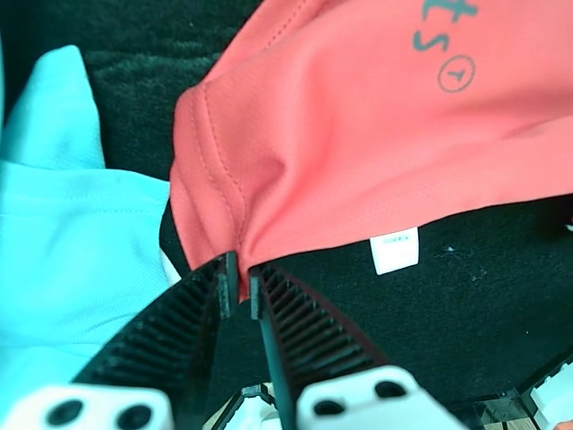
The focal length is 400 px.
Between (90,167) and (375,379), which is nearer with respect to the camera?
(375,379)

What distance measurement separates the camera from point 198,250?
16.4cm

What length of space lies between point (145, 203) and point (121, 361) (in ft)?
0.37

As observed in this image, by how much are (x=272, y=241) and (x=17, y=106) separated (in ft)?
0.40

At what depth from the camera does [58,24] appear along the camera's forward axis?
0.526ft

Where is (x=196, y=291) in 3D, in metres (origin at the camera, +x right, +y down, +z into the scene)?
(-0.025, 0.022, 0.113)

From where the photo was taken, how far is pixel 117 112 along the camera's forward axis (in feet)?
0.57

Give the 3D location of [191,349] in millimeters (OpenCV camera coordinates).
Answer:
(-22, 31, 93)

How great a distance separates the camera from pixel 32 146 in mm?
170

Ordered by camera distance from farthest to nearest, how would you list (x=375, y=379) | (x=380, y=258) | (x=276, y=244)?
1. (x=380, y=258)
2. (x=276, y=244)
3. (x=375, y=379)

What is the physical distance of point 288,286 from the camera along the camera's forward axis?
0.396 ft

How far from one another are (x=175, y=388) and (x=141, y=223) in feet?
0.39

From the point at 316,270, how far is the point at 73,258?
11.8 cm

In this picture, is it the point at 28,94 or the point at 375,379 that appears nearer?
the point at 375,379

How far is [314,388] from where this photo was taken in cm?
7.8

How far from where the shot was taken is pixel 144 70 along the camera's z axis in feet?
0.55

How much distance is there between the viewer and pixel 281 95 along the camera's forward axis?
0.14 metres
